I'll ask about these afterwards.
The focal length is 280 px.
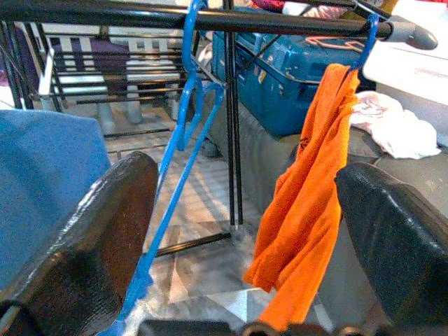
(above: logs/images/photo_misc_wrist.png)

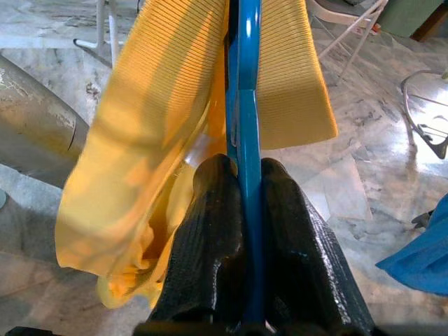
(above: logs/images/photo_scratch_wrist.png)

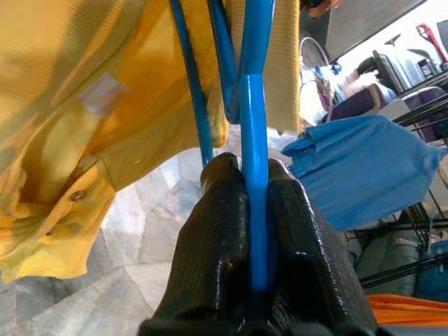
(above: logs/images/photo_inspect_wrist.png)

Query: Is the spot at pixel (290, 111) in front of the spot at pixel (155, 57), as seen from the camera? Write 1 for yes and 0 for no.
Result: 1
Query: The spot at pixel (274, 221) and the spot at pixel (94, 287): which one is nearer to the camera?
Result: the spot at pixel (274, 221)
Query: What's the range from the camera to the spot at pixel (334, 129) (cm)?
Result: 61.9cm
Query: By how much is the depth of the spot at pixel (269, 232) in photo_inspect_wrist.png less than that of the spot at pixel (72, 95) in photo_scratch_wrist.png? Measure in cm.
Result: 95.6cm
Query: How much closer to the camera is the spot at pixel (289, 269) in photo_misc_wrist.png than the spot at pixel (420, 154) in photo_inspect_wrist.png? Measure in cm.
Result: 21.6cm
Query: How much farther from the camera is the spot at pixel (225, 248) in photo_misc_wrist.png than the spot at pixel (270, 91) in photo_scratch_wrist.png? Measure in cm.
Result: 93.5cm
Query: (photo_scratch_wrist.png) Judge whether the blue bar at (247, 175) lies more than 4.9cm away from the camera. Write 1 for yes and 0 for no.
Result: 1
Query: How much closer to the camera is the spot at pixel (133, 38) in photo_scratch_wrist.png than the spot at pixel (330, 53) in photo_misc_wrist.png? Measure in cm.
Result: 63.9cm
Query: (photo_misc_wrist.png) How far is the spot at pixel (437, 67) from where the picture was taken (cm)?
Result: 62.0cm
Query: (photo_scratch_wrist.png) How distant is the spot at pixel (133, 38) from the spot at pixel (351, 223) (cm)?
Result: 113.6cm
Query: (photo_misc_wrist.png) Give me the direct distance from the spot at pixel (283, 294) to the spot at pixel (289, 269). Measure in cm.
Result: 3.7cm
